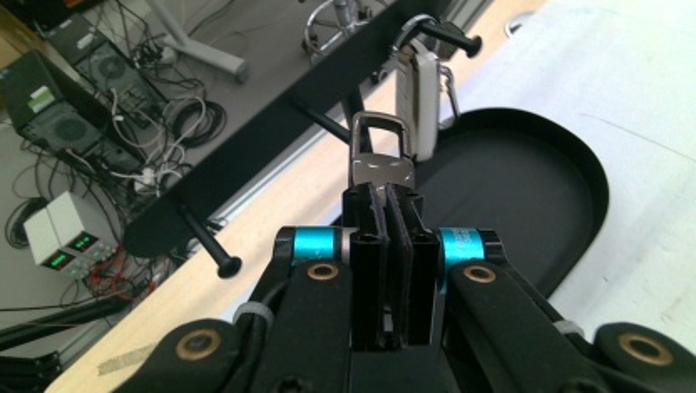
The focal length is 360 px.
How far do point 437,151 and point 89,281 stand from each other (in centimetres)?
127.1

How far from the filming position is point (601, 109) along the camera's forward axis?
32.9 cm

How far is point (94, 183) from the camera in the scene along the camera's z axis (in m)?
1.30

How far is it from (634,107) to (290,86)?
329mm

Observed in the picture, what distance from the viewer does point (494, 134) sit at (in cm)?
33.8

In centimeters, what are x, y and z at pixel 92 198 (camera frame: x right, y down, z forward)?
(-92.3, 0.6, 129.6)

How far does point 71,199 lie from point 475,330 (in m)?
1.45

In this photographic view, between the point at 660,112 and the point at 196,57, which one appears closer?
the point at 660,112

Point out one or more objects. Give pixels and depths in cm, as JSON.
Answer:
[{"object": "black oval tray", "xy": [542, 204], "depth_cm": 29.8}, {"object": "white fob", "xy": [419, 97], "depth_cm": 18.4}, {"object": "black rack bar", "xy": [266, 129], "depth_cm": 15.3}]

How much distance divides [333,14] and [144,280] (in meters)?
1.18

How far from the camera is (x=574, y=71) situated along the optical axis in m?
0.35

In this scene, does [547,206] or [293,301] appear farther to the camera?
[547,206]

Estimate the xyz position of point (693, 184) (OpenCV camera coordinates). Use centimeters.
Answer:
(26.7, -0.9, 28.2)

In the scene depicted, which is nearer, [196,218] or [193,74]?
[196,218]

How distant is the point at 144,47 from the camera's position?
63.66 inches

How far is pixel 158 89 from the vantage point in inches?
59.74

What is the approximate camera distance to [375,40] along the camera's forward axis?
0.17 m

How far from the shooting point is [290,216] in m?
0.37
